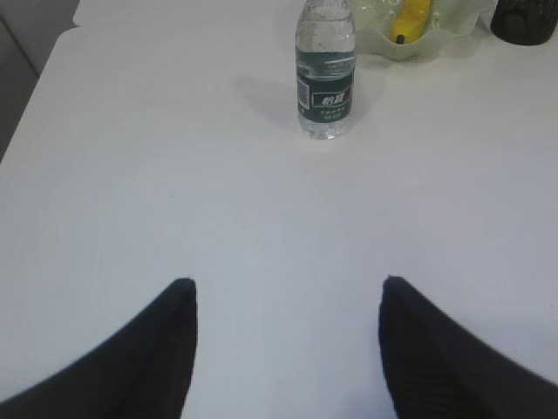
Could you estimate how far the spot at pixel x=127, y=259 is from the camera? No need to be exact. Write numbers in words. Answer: forty centimetres
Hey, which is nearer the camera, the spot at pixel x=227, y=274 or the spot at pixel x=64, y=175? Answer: the spot at pixel x=227, y=274
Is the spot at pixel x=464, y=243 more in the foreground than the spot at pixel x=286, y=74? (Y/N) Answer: Y
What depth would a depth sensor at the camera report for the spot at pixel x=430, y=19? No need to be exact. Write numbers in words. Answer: sixty centimetres
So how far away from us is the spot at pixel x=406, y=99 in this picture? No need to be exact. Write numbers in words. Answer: fifty-one centimetres
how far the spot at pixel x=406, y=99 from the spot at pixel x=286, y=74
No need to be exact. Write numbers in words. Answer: fifteen centimetres
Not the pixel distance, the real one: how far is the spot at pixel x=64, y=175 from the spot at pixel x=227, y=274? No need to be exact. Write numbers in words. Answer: twenty-two centimetres
